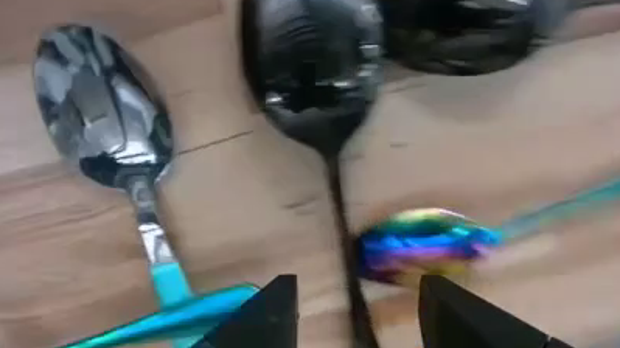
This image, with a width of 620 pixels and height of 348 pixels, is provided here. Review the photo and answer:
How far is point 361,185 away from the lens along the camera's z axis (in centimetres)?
19.4

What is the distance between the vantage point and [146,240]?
18.1cm

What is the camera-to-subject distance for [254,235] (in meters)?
0.194

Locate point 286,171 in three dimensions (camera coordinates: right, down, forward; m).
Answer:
(-0.009, -0.001, 0.188)

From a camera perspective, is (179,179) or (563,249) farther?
(563,249)

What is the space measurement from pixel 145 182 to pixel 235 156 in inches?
1.28

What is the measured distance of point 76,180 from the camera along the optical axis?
177 mm

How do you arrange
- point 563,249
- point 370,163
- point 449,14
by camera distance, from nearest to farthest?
point 449,14 < point 370,163 < point 563,249

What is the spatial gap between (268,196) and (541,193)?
0.114m

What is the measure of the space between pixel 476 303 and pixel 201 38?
12.4 centimetres

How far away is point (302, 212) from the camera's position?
0.636ft

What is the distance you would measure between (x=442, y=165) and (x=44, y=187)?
0.478 feet

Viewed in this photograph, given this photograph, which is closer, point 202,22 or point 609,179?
point 202,22

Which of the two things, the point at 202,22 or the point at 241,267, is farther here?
the point at 241,267

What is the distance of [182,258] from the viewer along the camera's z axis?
0.193 metres

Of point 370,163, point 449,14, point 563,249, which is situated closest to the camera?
point 449,14

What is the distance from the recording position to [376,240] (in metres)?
0.198

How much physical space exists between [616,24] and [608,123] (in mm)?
38

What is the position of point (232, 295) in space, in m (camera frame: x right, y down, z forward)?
(-0.030, 0.048, 0.193)

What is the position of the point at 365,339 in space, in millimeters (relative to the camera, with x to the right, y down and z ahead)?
(24, 73, 216)

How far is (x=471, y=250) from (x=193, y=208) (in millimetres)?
112

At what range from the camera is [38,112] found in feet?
0.552

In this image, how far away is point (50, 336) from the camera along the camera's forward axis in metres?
0.195
